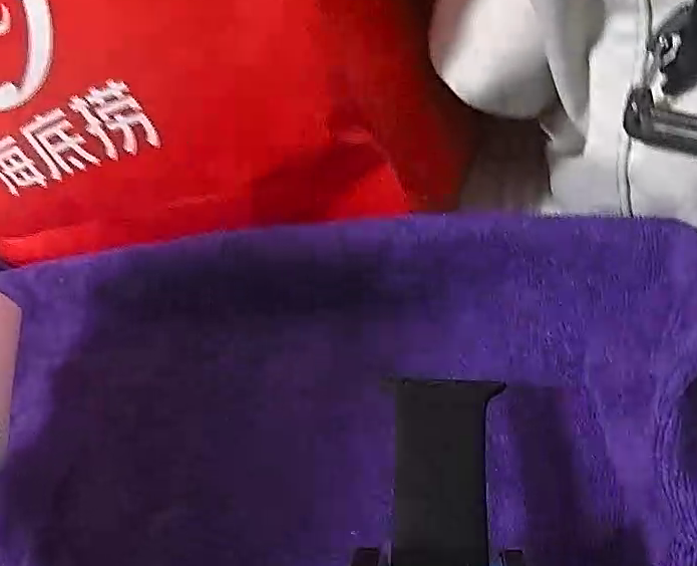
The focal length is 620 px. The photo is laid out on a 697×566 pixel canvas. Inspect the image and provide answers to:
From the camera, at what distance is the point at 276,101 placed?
0.17 m

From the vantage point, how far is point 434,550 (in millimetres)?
117

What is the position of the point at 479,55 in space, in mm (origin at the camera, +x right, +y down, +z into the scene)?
(36, -68, 170)

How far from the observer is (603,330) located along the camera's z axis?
0.503 ft

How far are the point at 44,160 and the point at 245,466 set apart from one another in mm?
138

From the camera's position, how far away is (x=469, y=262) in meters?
0.18

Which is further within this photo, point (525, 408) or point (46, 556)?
point (46, 556)

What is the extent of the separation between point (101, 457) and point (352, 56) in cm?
16.7

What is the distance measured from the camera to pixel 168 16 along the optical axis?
15.6 centimetres

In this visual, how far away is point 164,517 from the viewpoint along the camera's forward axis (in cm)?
19.0

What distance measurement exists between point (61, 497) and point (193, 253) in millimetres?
108

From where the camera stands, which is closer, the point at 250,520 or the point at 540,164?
the point at 250,520

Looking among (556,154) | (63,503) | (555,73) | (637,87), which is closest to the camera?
(637,87)

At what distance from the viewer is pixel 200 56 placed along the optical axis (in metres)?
0.17

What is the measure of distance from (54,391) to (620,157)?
9.56 inches

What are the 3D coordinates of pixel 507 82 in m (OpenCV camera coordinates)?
(0.044, -0.060, 0.170)

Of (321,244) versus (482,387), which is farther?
(321,244)

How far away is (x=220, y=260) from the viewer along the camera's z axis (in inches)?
8.51

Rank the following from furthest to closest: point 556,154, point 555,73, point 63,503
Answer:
point 63,503 > point 556,154 > point 555,73

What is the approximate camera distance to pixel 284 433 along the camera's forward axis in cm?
19.2

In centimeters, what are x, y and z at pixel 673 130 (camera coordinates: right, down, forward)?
(7.8, -4.1, 13.6)

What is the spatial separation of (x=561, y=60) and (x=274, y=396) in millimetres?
137
